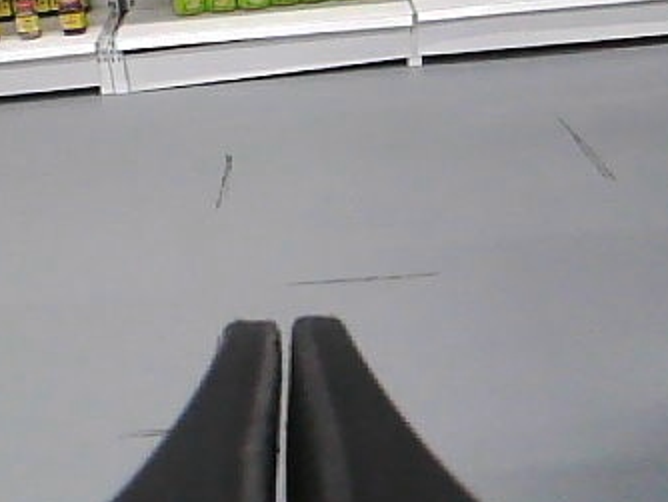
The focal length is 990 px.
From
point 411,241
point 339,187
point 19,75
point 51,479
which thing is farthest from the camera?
point 19,75

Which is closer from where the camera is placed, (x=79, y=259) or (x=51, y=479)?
(x=51, y=479)

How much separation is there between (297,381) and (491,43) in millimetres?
2878

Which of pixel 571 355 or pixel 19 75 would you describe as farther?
pixel 19 75

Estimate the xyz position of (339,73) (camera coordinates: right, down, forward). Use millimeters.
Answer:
(15, -524, 2889)

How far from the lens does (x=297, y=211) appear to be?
2.153 m

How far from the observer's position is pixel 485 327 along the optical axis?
1734mm

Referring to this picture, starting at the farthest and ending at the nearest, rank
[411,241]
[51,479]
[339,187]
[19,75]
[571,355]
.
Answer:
[19,75] → [339,187] → [411,241] → [571,355] → [51,479]

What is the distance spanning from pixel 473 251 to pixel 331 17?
119.3 cm

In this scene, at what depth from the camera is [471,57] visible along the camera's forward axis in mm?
2924

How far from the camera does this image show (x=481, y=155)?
7.672ft

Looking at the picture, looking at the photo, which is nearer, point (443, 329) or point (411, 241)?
point (443, 329)

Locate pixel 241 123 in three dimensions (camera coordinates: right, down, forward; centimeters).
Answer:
(-24.8, -34.0, 261.4)

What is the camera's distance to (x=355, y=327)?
175.9cm

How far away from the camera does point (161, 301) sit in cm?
186.9

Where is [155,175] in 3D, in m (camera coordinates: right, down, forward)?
(-0.433, -0.182, 2.365)

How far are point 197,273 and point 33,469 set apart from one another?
1.842 feet

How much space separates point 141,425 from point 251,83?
150.5cm

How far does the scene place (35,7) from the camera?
2935 millimetres

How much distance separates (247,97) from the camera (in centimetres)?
277.0

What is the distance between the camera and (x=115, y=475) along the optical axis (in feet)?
4.824

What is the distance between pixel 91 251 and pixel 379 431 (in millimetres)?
2026

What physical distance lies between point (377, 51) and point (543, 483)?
1716 mm
